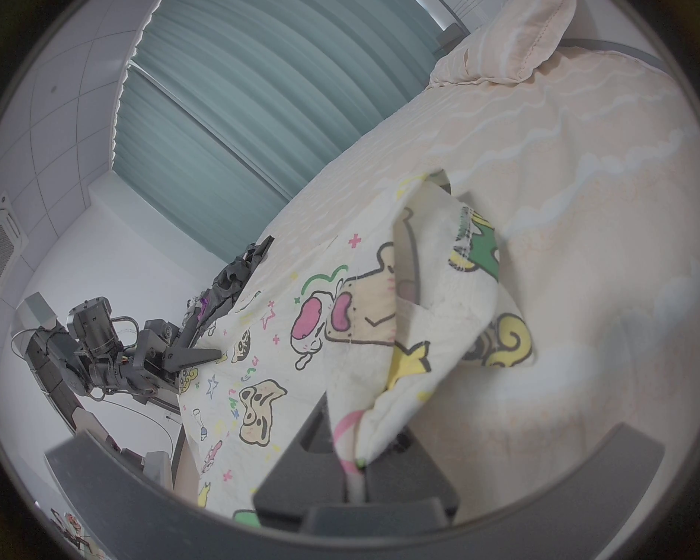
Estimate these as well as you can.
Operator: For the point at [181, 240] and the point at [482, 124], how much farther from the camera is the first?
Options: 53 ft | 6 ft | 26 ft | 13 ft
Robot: 6 ft
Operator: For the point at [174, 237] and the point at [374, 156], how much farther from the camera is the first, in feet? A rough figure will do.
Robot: 5 ft.
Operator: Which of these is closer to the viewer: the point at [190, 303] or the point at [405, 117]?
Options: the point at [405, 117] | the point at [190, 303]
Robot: the point at [405, 117]
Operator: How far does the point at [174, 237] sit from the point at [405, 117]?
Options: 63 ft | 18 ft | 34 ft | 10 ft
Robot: 10 ft
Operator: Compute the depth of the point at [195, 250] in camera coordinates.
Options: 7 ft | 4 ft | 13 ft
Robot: 7 ft
